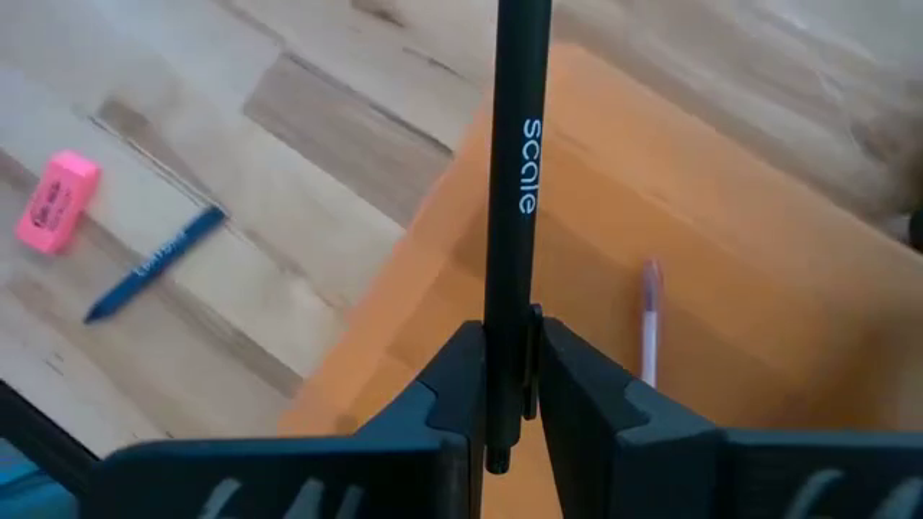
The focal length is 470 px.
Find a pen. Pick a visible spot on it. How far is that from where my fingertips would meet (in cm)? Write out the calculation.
Where the fingertips would meet: at (517, 342), depth ≈ 10.9 cm
Pen: at (146, 273), depth ≈ 23.3 cm
Forward = object depth - fingertip depth = 23.3 - 10.9 = 12.4 cm
Right of the fingertips ≈ -17.3 cm
Down from the fingertips ≈ -1.3 cm
Distance = √(forward² + right² + down²) = √(12.4² + (-17.3)² + (-1.3)²) = 21.3 cm
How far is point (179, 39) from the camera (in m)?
0.239
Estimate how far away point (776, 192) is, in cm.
21.5
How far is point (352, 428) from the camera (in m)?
0.224
